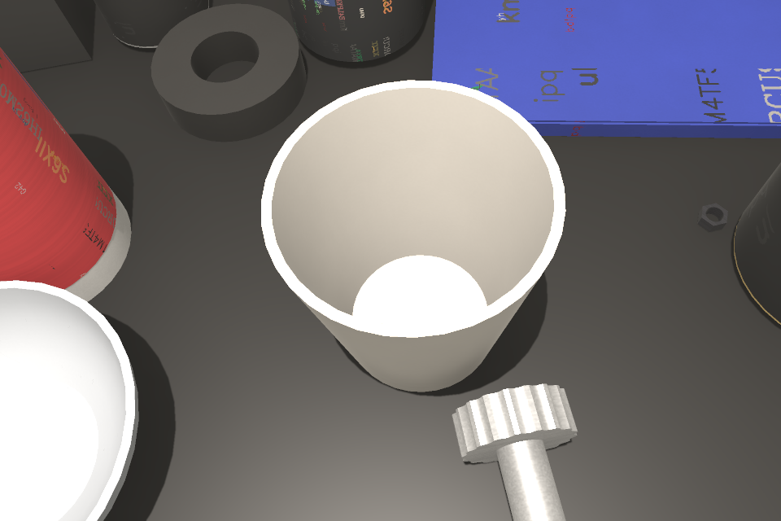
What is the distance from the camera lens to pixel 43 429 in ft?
0.80

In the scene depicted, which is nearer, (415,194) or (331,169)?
(331,169)

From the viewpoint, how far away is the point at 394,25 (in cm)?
30.5

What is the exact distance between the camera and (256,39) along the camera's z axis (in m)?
0.31

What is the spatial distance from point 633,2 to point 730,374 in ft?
0.60

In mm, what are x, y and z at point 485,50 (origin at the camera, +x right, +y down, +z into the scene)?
(44, -98, 311)

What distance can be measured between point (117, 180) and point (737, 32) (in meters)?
0.29

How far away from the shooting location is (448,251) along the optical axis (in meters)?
0.26

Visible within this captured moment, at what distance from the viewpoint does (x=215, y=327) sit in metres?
0.26

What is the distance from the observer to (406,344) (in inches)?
6.75

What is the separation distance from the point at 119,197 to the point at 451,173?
15.9 cm

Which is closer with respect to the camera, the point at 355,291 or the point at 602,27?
the point at 355,291

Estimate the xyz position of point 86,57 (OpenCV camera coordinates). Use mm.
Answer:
(-154, -103, 336)

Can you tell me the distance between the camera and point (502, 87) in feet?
0.98

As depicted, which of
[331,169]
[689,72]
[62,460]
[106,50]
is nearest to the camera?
[331,169]

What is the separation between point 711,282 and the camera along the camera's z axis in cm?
25.9

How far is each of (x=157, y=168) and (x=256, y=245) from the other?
0.07 metres
